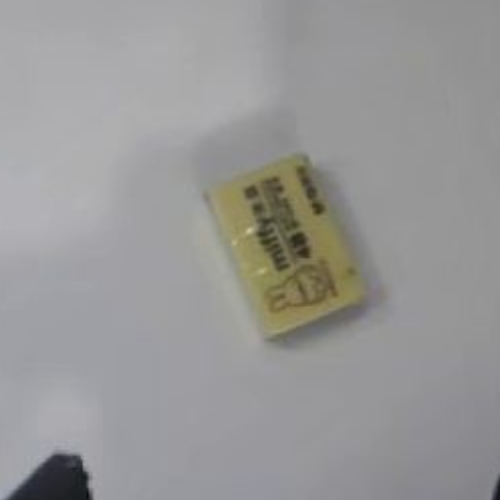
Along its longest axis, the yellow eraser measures 3.3 cm.
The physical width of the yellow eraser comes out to 2.3 cm.
